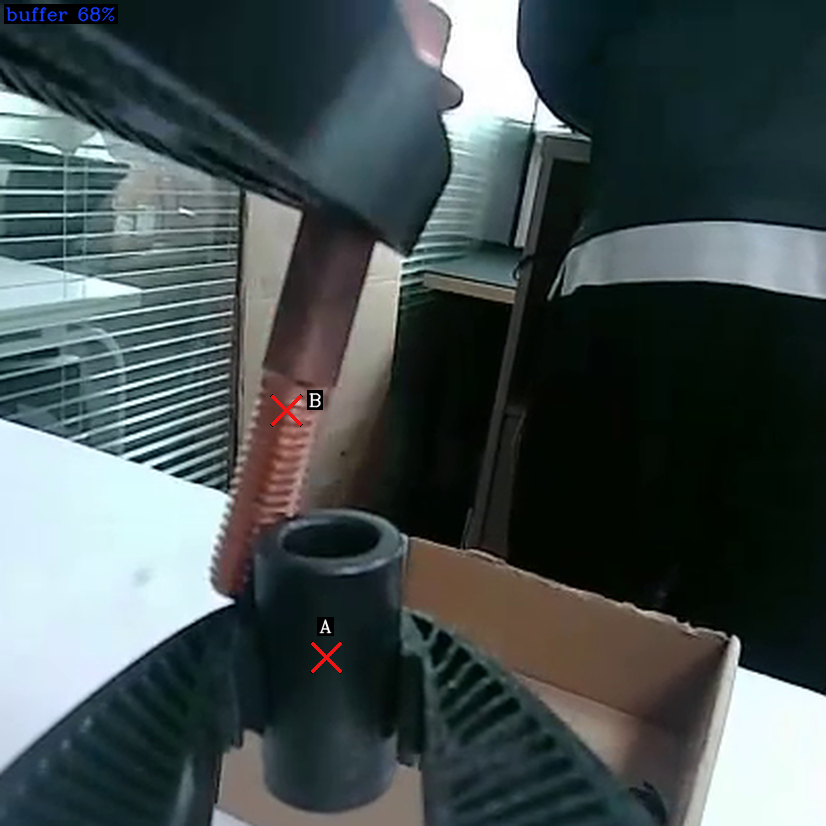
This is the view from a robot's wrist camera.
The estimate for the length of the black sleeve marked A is 4.6 centimetres.
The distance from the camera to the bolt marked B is 13.0 centimetres.
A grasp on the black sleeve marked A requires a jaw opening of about 2.1 centimetres.
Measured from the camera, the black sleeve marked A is 13.1 centimetres away.
